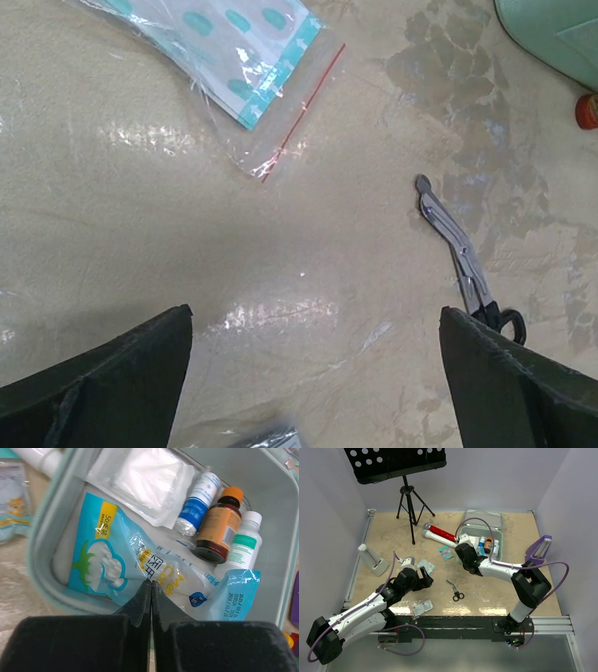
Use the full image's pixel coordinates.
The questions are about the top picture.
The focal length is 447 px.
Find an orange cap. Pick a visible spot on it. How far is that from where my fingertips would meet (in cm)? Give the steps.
Where the fingertips would meet: at (314, 316), depth ≈ 14.8 cm
Orange cap: at (590, 109), depth ≈ 32.1 cm
Forward = object depth − fingertip depth = 32.1 − 14.8 = 17.3 cm
Right of the fingertips ≈ 19.1 cm
Down from the fingertips ≈ -12.1 cm
Total distance = √(forward² + right² + down²) = √(17.3² + 19.1² + (-12.1)²) = 28.5 cm
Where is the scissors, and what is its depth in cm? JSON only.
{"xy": [464, 264], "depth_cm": 27.8}
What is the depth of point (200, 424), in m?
0.206
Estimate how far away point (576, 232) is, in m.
0.338
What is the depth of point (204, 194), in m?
0.199
